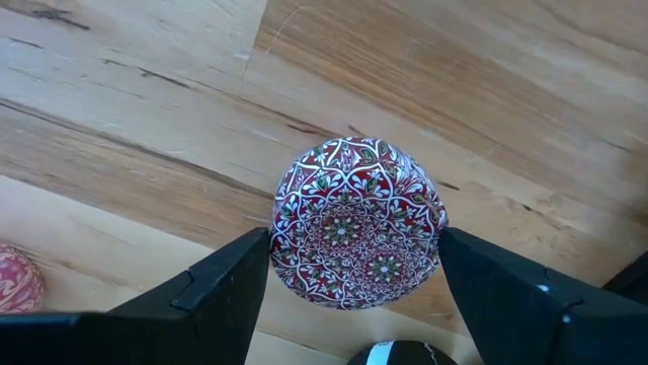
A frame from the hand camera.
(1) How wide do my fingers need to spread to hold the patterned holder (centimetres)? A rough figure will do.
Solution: 6 cm
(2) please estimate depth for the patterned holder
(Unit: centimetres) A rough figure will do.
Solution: 10 cm
